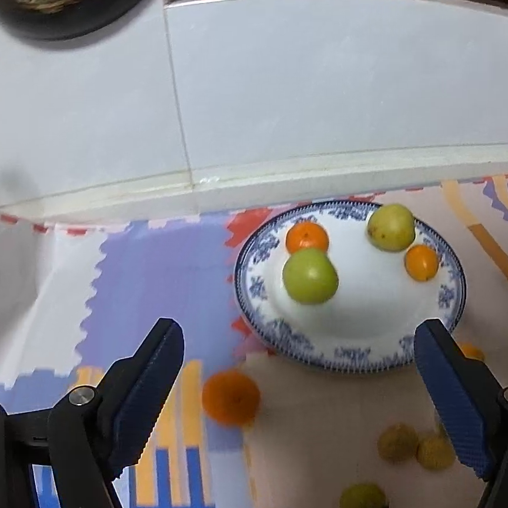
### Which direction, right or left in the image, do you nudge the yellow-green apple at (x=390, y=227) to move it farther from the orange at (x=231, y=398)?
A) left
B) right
B

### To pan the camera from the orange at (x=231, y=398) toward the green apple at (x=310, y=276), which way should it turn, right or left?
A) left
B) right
B

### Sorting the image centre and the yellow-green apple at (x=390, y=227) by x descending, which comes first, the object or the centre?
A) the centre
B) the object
B

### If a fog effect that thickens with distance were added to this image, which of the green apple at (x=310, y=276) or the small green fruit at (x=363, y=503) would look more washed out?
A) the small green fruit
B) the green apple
B

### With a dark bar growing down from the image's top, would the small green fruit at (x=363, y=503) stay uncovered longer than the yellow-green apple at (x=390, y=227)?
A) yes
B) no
A

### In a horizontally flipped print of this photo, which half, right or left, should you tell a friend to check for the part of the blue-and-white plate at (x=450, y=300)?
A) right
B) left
B

